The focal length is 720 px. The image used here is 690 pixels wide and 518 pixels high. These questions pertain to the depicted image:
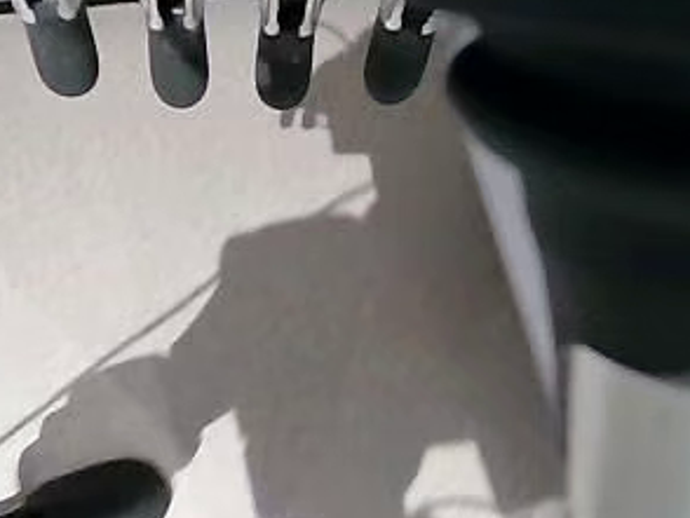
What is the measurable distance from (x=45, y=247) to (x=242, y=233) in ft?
0.614

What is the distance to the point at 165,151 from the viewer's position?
2.236ft

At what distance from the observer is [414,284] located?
0.736 metres

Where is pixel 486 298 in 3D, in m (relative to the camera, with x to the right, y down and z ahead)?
(0.138, 0.041, 0.759)

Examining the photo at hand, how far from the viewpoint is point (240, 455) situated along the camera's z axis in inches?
25.30

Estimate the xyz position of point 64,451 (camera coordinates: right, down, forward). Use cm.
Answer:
(-24.3, 16.7, 58.4)

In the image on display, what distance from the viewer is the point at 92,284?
2.059 ft

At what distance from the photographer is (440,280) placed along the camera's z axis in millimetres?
746

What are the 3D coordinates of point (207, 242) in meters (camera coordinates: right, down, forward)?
(-0.133, -0.017, 0.676)

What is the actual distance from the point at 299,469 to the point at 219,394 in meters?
0.101

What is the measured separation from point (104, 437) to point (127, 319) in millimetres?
108

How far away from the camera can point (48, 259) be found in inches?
24.31

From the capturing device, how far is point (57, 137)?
0.646 meters

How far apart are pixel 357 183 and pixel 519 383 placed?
0.838ft

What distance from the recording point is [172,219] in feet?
2.197

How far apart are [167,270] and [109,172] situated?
0.110 meters

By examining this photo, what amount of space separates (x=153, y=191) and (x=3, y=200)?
0.455 ft

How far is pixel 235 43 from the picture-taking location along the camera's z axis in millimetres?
734
